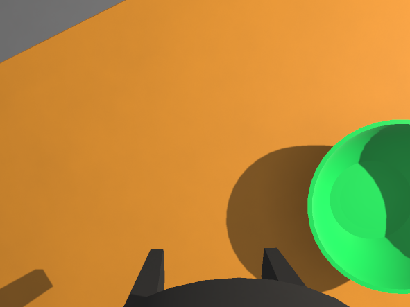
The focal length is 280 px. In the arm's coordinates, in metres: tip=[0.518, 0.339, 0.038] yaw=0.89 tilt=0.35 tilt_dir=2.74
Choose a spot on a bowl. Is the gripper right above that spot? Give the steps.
Bowl: pixel (365, 206)
Going straight down, the gripper lands at: (215, 215)
Error right in the picture: about 0.118 m
Error up in the picture: about 0.009 m
Picture right, in the arm's axes = (cos(yaw), sin(yaw)) = (cos(0.89), sin(0.89)) = (0.629, 0.777)
Picture up, in the arm's axes = (-sin(yaw), cos(yaw)) = (-0.777, 0.629)
Move = error right * picture right + error up * picture up = 0.118 * (0.629, 0.777) + 0.009 * (-0.777, 0.629) = (0.067, 0.097) m
New position = tip + move = (0.518, 0.339) + (0.067, 0.097) = (0.585, 0.436) m
Distance to move = sqrt(0.067^2 + 0.097^2) = 0.118 m
Lined up (within 0.02 m)? 0.118 >= 0.02, so no
